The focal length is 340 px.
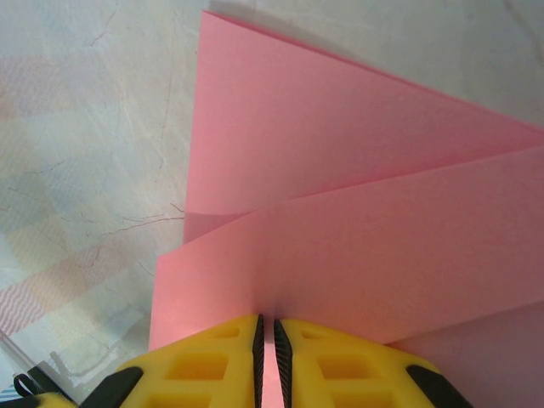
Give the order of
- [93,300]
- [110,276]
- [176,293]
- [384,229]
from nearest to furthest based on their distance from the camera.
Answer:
[384,229] → [176,293] → [110,276] → [93,300]

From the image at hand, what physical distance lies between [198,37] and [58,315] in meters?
0.248

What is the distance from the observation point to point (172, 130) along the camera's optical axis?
0.279 ft

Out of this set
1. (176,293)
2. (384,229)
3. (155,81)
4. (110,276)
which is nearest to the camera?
(384,229)

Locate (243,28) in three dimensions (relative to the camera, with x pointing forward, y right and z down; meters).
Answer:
(0.062, -0.005, -0.033)

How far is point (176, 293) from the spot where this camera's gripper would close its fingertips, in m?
0.041

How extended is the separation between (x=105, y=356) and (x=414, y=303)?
207 millimetres

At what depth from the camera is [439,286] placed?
59 mm

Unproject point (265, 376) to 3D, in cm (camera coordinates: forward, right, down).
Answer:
(9.9, -0.1, 5.1)

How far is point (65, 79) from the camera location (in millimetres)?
106

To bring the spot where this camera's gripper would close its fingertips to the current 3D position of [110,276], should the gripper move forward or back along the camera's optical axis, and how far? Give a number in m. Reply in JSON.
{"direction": "forward", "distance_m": 0.057}

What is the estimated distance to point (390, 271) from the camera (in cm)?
6.4

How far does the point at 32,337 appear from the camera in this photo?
34.5 centimetres

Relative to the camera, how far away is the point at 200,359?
0.069 metres

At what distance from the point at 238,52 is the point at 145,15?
2.8cm

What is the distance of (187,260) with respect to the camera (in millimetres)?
104

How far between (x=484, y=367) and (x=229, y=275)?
61 millimetres

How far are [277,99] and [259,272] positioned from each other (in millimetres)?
44

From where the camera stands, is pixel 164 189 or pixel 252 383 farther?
pixel 164 189

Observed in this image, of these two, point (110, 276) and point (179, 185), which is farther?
point (110, 276)

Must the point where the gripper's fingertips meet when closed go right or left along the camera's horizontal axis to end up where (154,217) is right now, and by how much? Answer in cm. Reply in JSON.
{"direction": "left", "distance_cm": 3.8}

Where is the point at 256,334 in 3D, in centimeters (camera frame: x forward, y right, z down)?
(7.9, -0.3, 3.1)

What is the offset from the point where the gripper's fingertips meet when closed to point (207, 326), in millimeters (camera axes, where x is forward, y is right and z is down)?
(20, -22, 6)

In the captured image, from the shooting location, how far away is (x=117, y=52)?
0.085m

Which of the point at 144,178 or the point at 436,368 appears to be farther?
the point at 144,178

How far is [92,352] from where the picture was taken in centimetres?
22.3

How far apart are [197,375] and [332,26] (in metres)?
0.071
